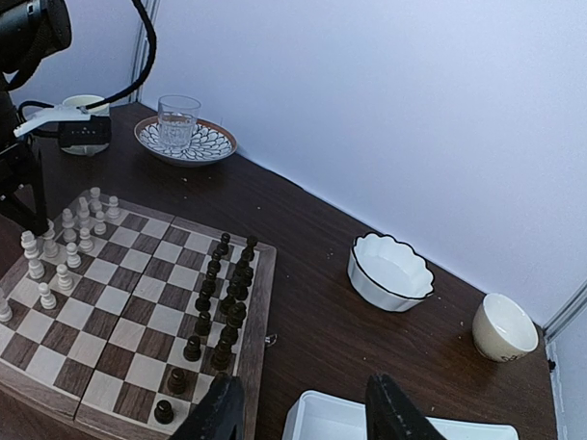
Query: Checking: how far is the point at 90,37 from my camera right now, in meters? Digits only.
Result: 0.576
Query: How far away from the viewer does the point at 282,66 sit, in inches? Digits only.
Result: 23.9
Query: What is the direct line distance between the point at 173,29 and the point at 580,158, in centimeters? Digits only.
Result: 92.9
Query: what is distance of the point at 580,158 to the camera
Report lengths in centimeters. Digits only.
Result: 42.0
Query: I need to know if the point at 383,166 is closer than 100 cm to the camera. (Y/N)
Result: Y.
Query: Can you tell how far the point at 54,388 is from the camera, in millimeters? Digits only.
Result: 191
